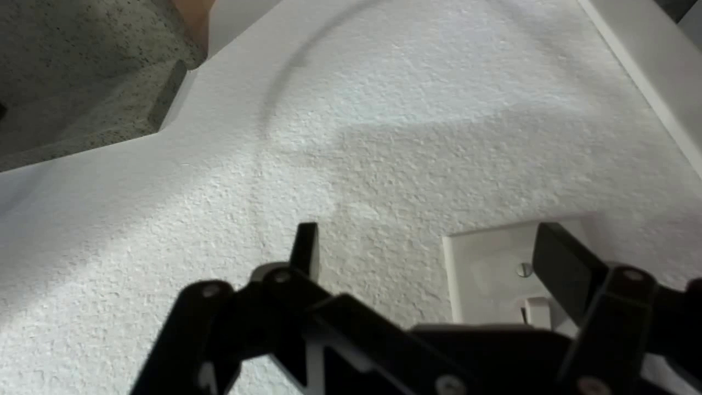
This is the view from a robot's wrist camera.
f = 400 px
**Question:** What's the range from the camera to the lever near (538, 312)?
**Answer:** Roughly 17 centimetres.

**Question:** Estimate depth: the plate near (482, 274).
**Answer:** Roughly 19 centimetres.

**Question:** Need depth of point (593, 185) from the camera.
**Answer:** Roughly 20 centimetres.

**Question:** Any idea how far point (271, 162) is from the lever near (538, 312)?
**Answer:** Roughly 20 centimetres.

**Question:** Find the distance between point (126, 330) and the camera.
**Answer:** Roughly 24 centimetres.

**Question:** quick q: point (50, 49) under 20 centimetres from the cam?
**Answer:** No.

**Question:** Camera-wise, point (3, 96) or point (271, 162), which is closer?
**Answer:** Point (271, 162).

